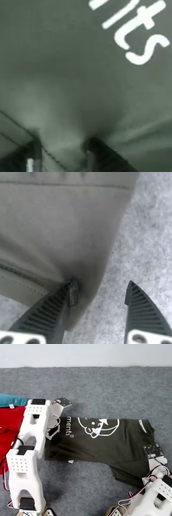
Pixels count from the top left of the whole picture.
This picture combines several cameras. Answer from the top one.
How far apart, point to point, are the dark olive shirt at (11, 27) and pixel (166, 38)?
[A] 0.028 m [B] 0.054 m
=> [B] 0.054 m
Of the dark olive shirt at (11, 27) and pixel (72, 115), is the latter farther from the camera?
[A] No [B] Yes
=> [B] Yes
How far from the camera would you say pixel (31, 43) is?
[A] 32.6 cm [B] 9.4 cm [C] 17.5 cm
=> [B] 9.4 cm
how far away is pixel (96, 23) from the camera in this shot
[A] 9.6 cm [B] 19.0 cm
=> [A] 9.6 cm
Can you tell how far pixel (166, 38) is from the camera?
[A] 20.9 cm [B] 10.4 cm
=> [B] 10.4 cm
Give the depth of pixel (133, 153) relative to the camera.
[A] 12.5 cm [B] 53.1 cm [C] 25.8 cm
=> [A] 12.5 cm
